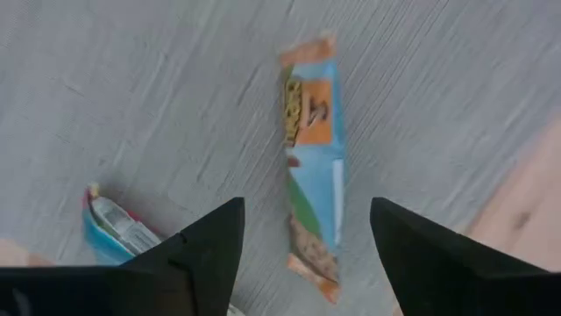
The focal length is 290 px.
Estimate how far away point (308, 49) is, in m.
0.168
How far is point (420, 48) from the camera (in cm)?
16.6
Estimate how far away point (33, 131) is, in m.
0.189
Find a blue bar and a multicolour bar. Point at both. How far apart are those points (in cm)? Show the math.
Blue bar: pixel (118, 230), depth ~ 18.7 cm
Multicolour bar: pixel (312, 197), depth ~ 16.5 cm
Offset across the image ~ 12.8 cm
Depth offset = 18.7 - 16.5 = 2.2 cm
Total distance = sqrt(offset across the image**2 + depth offset**2) = sqrt(12.8**2 + 2.2**2) = 13.0 cm
